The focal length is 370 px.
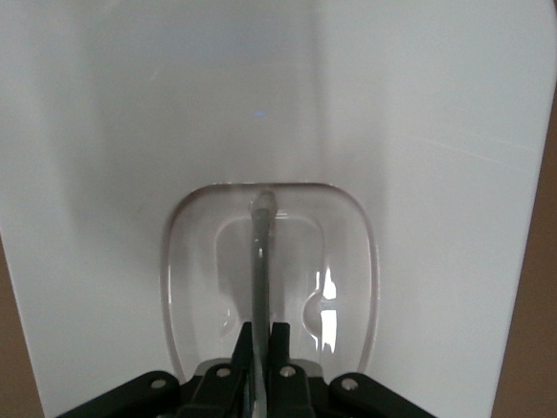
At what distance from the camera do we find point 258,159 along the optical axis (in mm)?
160

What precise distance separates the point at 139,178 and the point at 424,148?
5.18 inches

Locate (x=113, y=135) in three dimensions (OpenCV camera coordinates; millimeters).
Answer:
(-76, -34, 172)

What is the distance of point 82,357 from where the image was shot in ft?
0.667

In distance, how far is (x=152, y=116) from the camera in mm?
169

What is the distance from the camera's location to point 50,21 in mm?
157

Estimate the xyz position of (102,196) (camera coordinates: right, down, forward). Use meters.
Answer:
(-0.084, -0.006, 0.180)

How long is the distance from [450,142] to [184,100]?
0.122m

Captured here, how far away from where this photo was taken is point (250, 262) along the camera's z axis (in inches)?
6.57

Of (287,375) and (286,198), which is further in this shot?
(286,198)

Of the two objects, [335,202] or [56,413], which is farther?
[56,413]

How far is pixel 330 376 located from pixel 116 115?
0.179 metres

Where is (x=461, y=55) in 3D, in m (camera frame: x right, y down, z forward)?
(0.078, -0.065, 0.156)

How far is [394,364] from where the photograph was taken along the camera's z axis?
0.191 m

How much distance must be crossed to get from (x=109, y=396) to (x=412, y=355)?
6.20 inches

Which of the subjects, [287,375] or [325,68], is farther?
[325,68]

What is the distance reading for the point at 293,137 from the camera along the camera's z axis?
155mm

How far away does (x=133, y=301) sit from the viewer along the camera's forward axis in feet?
0.594

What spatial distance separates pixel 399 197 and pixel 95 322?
170 millimetres

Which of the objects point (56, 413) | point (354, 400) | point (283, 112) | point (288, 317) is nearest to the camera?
point (354, 400)

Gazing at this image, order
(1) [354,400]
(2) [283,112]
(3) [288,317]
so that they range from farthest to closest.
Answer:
(3) [288,317] > (2) [283,112] > (1) [354,400]

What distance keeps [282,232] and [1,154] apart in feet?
0.441

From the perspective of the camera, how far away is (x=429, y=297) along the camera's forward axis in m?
0.191
